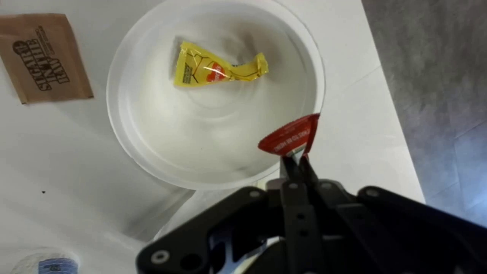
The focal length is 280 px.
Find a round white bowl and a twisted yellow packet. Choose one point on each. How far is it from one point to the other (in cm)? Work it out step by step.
Round white bowl: pixel (207, 123), depth: about 26.1 cm
Twisted yellow packet: pixel (217, 71), depth: about 21.9 cm
Gap across the image: about 4.1 cm
Depth gap = 26.1 - 21.9 = 4.2 cm
Distance = sqrt(gap across the image^2 + depth gap^2) = sqrt(4.1^2 + 4.2^2) = 5.9 cm
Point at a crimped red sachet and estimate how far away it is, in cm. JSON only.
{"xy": [286, 139], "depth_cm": 15.8}
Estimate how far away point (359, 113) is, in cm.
30.0
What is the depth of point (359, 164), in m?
0.34
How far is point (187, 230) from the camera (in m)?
0.10
